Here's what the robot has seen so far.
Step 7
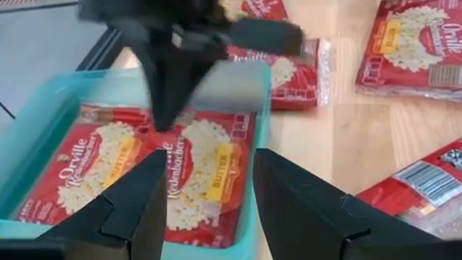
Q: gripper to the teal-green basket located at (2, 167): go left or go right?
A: left
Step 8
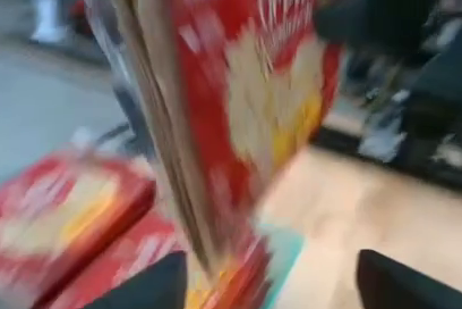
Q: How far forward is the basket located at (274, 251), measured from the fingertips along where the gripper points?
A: around 17.6 cm
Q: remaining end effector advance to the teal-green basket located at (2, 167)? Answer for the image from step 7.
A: around 21.4 cm
